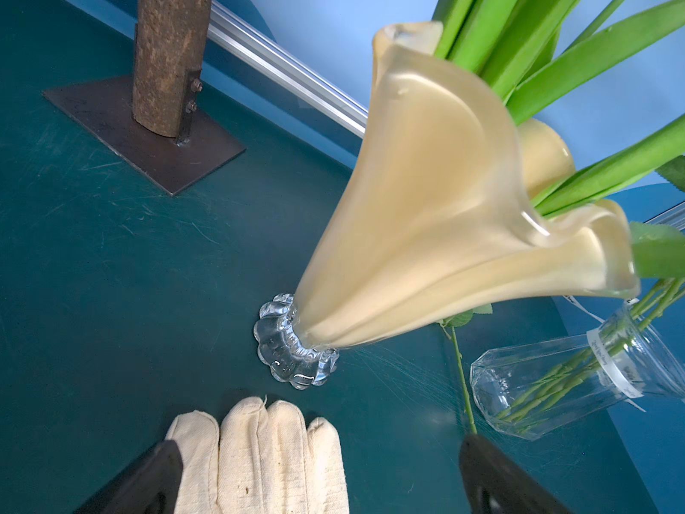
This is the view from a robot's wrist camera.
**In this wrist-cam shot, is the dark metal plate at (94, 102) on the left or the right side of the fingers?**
Left, no doubt.

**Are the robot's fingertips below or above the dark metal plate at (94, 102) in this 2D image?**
The robot's fingertips appear below the dark metal plate at (94, 102) in the 2D image.

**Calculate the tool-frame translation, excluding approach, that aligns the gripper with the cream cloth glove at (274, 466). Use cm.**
Go 3.4 centimeters to the left and 11.6 centimeters down.

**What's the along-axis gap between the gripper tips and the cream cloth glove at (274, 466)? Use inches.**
2.4 inches in the pointing direction.

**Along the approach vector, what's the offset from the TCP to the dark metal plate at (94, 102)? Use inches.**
10.3 inches ahead.

